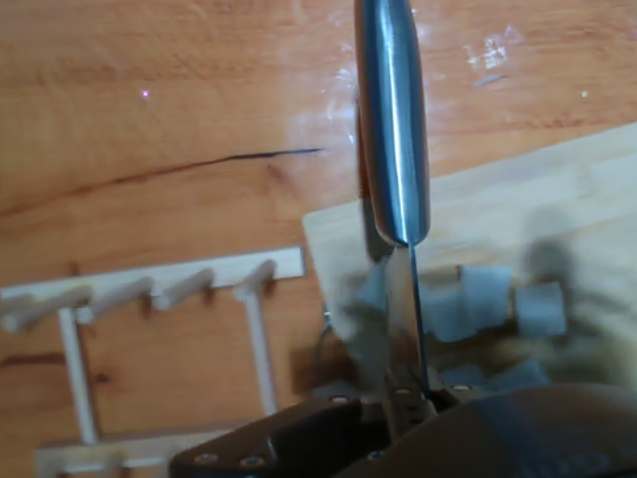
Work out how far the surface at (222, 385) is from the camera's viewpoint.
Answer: approx. 42.3 centimeters
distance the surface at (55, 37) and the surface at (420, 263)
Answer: approx. 29.2 centimeters
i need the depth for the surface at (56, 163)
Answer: approx. 42.0 centimeters
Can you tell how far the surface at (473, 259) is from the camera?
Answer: approx. 38.4 centimeters
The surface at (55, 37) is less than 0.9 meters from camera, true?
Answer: yep
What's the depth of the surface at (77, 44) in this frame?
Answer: approx. 41.1 centimeters
